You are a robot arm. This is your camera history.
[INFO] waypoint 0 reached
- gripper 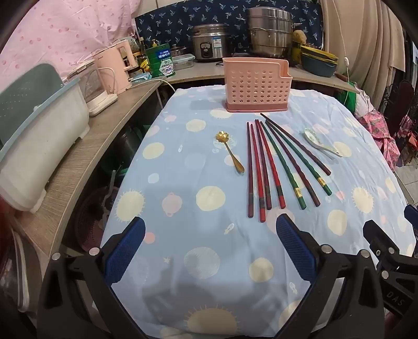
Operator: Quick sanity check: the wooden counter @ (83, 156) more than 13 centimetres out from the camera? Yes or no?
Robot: Yes
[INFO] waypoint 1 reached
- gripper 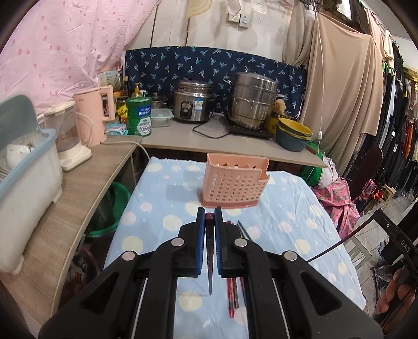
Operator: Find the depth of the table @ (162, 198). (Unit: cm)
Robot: 45.3
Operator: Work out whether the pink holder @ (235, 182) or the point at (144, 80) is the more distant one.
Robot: point at (144, 80)
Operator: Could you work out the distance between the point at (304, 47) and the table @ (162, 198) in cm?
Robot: 144.1
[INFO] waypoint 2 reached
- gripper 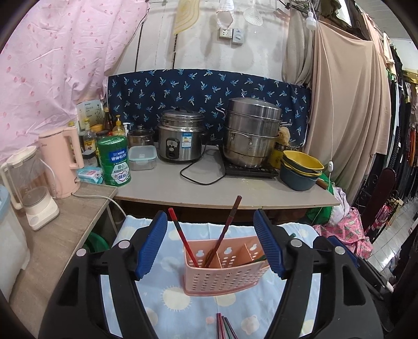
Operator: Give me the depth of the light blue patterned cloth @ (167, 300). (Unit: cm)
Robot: 25.4
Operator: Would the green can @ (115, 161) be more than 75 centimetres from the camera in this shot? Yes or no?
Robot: No
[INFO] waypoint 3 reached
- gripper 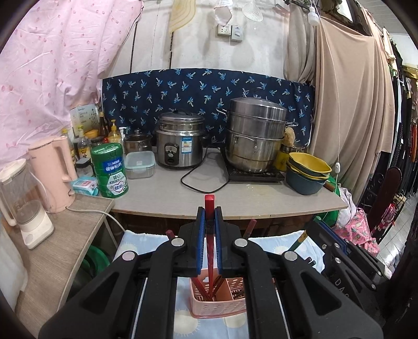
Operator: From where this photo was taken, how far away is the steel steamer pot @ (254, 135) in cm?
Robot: 63.8
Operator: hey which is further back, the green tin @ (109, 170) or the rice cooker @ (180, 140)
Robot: rice cooker
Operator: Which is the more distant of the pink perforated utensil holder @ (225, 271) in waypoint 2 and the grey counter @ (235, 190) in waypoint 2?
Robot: grey counter
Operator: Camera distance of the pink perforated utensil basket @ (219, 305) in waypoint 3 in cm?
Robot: 18.3
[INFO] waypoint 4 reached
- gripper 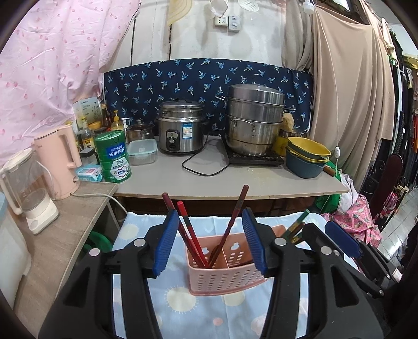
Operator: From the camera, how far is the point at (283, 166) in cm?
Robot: 78.0
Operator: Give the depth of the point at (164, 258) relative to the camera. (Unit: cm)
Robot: 8.0
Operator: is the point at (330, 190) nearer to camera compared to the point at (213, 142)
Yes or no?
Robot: Yes
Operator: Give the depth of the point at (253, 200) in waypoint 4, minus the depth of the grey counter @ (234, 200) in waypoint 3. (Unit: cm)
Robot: 10.4
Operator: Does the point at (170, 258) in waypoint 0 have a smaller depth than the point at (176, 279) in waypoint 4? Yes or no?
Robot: Yes
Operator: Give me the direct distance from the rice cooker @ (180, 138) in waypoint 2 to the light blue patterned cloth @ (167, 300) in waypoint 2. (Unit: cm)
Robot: 67.5
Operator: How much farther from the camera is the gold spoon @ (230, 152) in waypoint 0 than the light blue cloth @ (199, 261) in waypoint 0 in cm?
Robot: 12.3
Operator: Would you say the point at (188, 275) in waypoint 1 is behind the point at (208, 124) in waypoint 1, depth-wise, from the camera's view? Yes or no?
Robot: No
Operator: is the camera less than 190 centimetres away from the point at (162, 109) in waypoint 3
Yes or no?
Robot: Yes
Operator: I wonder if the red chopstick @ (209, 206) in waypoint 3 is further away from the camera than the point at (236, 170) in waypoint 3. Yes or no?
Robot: No
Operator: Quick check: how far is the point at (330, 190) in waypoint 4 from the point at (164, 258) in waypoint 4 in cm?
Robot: 79.0
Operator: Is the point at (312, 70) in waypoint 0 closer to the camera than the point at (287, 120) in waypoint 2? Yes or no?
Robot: Yes
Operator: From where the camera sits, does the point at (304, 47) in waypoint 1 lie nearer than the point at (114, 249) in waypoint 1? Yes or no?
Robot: No
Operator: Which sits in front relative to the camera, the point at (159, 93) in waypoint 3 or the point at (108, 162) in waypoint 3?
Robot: point at (108, 162) in waypoint 3
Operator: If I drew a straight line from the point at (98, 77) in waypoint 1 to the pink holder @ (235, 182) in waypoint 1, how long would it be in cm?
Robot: 108.8
